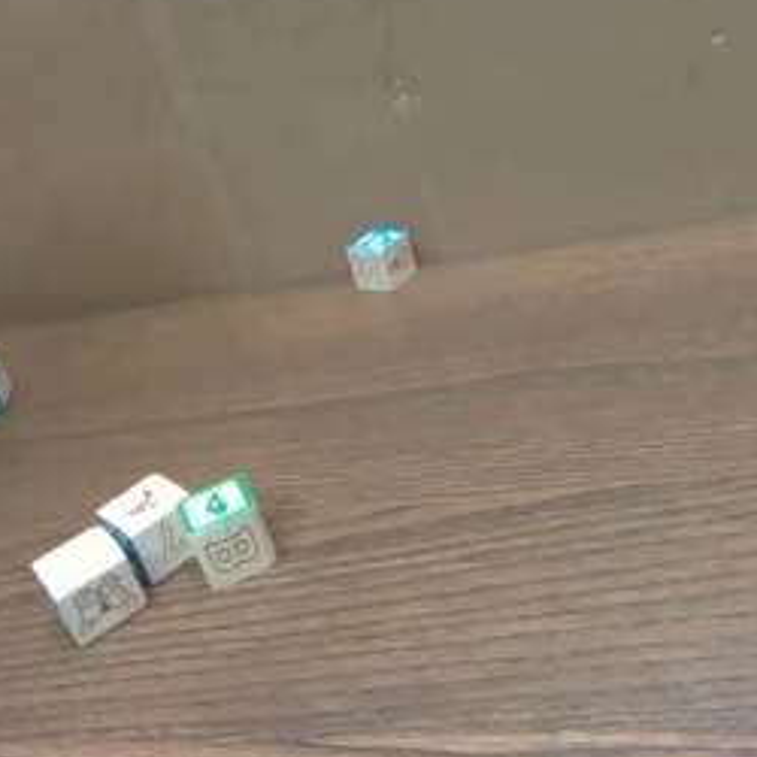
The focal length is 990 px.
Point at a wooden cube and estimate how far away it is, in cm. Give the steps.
Pixel: (89, 579)
Endpoints: (67, 545), (114, 626)
Apparent size = sqrt((114 - 67)^2 + (626 - 545)^2) = 94 px
Physical size: about 3.8 cm
Distance from the camera = focal length * physical size / apparent size = 990 * 3.8 / 94 = 40.0 cm
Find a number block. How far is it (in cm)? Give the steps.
Pixel: (222, 522)
Endpoints: (210, 489), (248, 575)
Apparent size = sqrt((248 - 210)^2 + (575 - 489)^2) = 94 px
Physical size: about 3.9 cm
Distance from the camera = focal length * physical size / apparent size = 990 * 3.9 / 94 = 41.1 cm
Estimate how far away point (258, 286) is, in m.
0.694
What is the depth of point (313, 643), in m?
0.362
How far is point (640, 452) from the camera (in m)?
0.419
